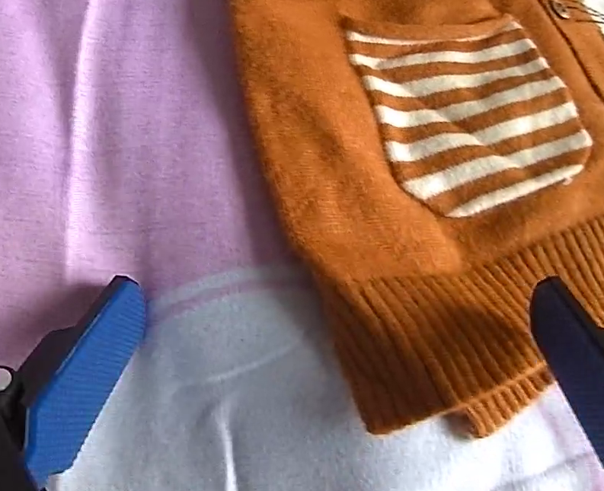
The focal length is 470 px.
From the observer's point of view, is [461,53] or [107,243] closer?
[107,243]

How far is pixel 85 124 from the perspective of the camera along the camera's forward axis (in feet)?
0.420

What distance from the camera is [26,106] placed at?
12.4cm

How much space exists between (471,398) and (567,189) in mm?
84

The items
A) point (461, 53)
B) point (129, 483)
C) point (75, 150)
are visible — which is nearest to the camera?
point (129, 483)

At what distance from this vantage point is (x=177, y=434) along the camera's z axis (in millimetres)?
106

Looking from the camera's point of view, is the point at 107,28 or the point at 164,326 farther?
the point at 107,28

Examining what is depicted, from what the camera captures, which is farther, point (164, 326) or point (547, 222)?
point (547, 222)

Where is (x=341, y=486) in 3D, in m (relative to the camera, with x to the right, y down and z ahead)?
(0.009, 0.061, 0.106)

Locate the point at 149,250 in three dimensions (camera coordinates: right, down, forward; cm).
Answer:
(-4.0, 0.2, 12.1)

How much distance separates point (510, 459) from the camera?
0.374 ft

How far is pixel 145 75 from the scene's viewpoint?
13.7cm

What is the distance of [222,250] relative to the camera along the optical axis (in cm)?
12.4

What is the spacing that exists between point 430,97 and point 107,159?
0.353ft

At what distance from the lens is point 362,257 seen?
0.123 m

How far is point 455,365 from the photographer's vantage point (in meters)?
0.108

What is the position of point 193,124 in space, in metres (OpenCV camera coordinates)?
(-0.033, -0.035, 0.135)

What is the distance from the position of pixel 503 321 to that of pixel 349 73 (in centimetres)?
9.2

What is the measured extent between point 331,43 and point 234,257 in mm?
81

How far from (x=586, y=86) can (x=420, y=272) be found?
4.67 inches

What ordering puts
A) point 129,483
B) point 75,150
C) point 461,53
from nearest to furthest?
point 129,483, point 75,150, point 461,53

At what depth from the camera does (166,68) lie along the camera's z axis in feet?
0.456

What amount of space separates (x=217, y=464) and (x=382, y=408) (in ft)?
0.138
